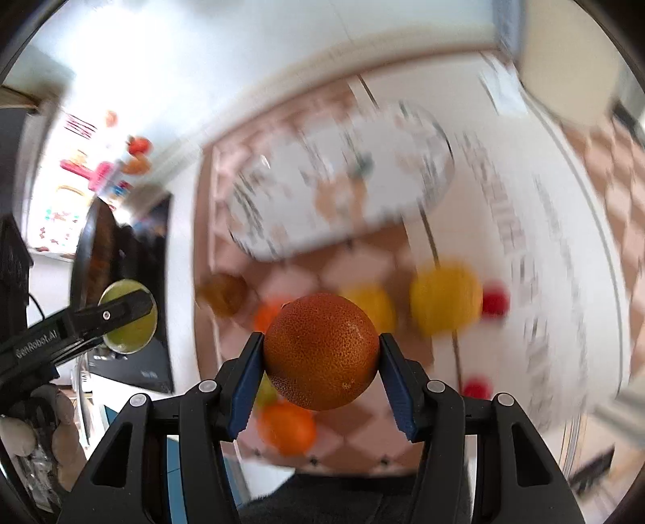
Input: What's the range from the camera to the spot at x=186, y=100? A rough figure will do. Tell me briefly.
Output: Estimated at 302 mm.
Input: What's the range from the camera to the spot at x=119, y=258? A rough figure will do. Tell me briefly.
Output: Estimated at 319 mm.
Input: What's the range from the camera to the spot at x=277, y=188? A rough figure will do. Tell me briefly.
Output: Estimated at 308 mm.
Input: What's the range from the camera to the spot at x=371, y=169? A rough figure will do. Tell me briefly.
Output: Estimated at 263 mm.
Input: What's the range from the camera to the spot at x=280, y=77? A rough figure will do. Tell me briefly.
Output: Estimated at 313 mm.
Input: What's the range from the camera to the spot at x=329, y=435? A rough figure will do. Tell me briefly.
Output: Estimated at 236 mm.
